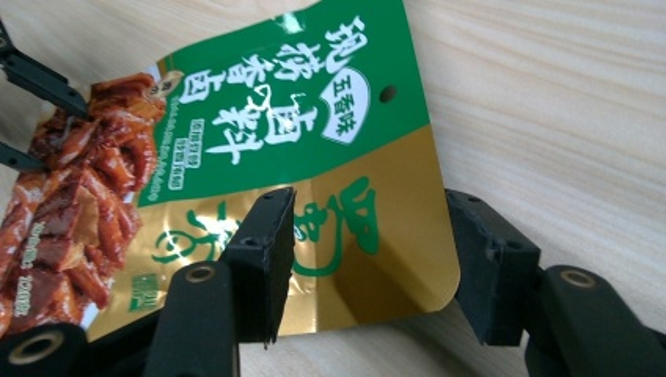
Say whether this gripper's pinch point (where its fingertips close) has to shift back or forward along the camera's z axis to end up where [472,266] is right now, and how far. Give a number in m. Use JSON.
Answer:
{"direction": "back", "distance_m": 0.031}

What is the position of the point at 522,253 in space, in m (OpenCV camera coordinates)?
(0.038, 0.013, 0.068)

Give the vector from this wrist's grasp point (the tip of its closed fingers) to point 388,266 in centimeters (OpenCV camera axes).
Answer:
(1.0, 1.8, 0.4)

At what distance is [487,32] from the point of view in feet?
0.506

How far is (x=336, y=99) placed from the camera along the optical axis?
0.493 feet

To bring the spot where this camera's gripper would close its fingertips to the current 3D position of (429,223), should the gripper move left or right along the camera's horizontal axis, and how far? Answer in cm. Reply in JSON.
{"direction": "right", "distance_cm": 1.9}

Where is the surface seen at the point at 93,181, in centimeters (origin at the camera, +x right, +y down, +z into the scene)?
(-11.7, -0.4, 16.6)

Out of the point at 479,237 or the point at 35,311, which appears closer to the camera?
the point at 479,237

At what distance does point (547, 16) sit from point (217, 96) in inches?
6.12

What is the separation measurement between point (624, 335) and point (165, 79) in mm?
211

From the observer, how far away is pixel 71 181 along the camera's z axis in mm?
171

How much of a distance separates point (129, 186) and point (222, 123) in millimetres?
52

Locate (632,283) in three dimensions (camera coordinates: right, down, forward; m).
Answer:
(0.091, 0.028, 0.102)

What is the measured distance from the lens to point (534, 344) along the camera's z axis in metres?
0.068

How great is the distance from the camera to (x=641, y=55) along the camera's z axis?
0.130 meters

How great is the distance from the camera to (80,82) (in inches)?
9.07

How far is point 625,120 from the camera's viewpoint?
0.401 feet

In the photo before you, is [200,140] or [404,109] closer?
[404,109]

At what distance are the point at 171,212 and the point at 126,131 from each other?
6.4cm

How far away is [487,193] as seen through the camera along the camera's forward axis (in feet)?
0.410

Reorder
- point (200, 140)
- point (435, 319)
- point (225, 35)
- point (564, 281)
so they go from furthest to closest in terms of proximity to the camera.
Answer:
point (225, 35)
point (200, 140)
point (435, 319)
point (564, 281)

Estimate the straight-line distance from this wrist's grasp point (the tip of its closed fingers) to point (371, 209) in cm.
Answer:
1.3

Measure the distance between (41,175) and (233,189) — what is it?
0.128m

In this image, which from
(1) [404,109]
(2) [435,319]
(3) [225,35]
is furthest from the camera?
(3) [225,35]

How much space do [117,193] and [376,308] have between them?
0.129 m

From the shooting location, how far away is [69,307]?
0.479 ft

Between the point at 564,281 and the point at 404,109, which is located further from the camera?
the point at 404,109
